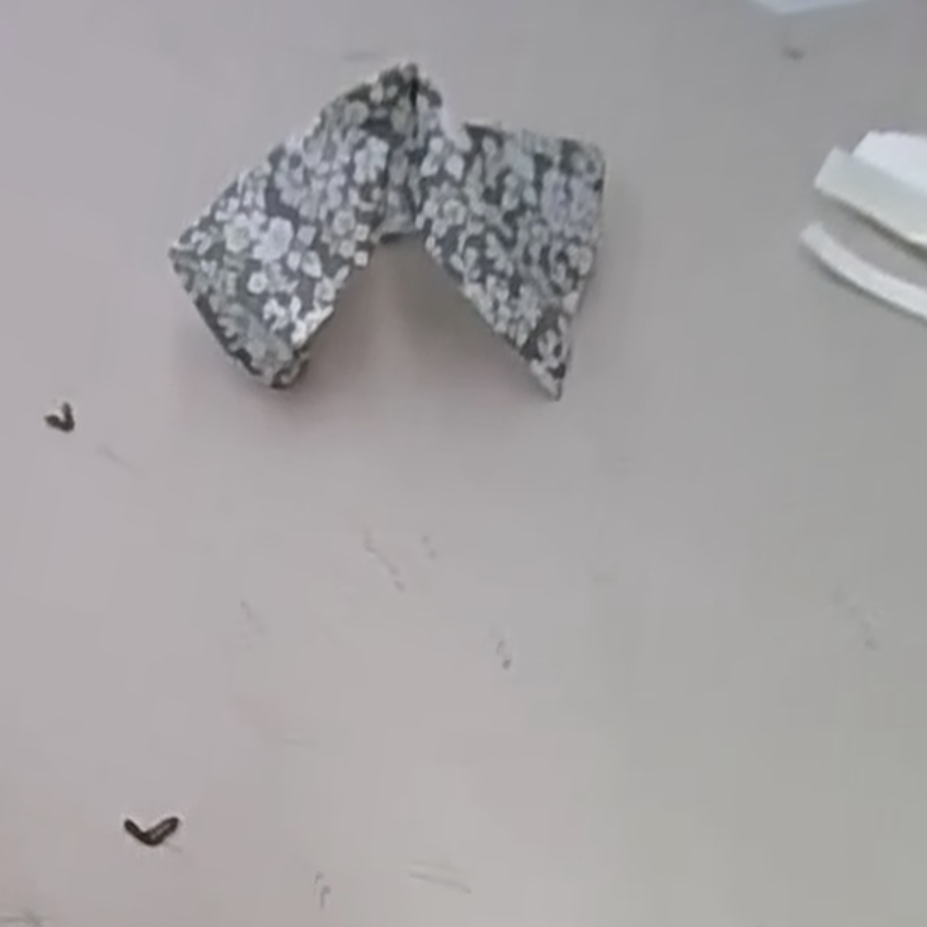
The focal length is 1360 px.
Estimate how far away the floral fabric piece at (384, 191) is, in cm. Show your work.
Endpoints: (170, 247), (598, 247)
Real span ≈ 13.8 cm
Span in pixels = 598 - 170 = 428 px
Depth = focal length · real span / span in pixels = 1360 · 13.8 / 428 = 43.9 cm
